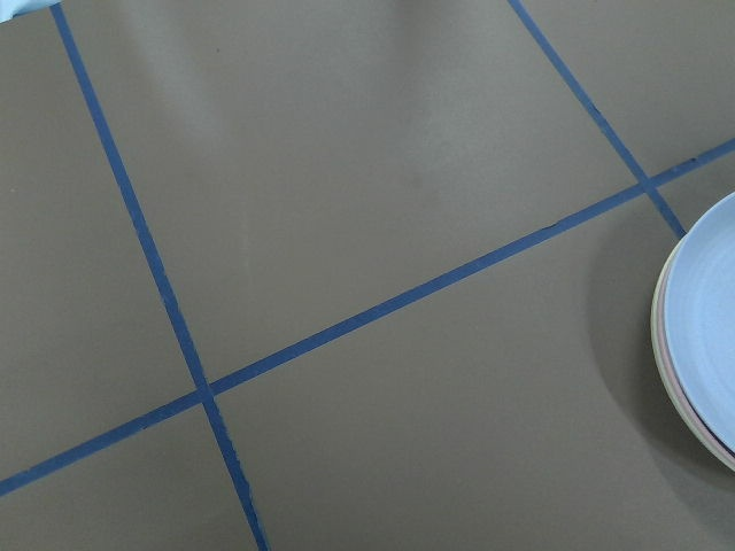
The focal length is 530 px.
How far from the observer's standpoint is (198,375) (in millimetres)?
403

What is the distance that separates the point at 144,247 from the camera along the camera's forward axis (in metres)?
0.433

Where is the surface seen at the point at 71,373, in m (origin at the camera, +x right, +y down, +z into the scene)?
(-0.223, 0.071, 0.401)

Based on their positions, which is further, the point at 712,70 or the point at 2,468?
the point at 712,70

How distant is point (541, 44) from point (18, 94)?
0.479 m

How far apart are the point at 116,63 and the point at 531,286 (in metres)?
0.417

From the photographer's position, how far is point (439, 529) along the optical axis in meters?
0.375

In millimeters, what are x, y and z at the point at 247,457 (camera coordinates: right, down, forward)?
(-87, 129, 386)

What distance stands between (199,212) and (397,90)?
0.208m

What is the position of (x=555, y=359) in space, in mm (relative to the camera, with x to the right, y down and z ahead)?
(145, 63, 413)

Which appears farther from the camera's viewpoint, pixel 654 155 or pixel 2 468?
pixel 654 155

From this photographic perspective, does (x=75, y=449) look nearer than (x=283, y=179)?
Yes

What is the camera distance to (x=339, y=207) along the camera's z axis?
44.8 centimetres

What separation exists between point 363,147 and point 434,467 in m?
0.269

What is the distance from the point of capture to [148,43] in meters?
0.493

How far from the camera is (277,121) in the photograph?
0.472 metres

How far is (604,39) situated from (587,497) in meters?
0.410

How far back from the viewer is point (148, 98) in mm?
476

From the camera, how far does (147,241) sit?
435mm

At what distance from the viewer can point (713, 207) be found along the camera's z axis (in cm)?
41.5

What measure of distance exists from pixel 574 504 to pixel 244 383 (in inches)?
10.07
